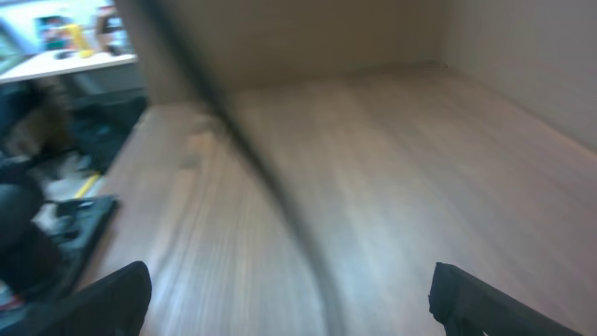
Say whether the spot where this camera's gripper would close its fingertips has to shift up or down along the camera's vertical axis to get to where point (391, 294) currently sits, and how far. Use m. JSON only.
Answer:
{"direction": "down", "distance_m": 0.098}

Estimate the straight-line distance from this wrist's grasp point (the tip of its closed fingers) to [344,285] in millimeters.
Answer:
257

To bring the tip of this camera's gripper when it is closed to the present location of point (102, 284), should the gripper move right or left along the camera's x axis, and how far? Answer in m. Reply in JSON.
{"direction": "left", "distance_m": 0.047}

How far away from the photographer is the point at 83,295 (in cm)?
6.8

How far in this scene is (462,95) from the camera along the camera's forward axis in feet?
2.086

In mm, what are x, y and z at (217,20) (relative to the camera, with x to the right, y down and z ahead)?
(-183, -346, 709)

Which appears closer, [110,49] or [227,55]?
[227,55]

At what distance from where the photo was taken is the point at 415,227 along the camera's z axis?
379 mm

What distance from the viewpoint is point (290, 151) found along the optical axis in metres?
0.550

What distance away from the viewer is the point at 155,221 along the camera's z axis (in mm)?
448

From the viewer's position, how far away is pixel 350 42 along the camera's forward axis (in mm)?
760

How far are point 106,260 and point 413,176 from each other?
445 mm

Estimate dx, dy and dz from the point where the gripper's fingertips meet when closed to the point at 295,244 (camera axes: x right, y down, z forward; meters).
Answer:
(0.000, 0.062, 0.286)

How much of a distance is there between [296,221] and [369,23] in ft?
1.854

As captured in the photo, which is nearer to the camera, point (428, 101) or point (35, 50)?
point (428, 101)

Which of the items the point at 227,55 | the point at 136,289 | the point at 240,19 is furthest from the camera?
the point at 227,55

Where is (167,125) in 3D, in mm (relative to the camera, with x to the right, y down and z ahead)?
(-298, -97, 703)

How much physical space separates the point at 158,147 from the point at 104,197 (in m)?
0.176

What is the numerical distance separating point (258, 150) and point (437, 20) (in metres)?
0.564

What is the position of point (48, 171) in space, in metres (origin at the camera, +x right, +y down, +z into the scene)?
(-1.792, 0.030, 2.177)

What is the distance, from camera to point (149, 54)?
745mm

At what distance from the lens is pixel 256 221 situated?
0.421 m

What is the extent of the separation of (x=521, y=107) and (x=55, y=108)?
254.2 centimetres

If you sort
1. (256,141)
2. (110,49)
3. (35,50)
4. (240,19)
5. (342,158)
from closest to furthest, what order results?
(342,158), (256,141), (240,19), (110,49), (35,50)

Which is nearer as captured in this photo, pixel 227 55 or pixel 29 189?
pixel 29 189

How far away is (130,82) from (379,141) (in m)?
1.958

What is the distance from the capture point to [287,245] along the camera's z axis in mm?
381
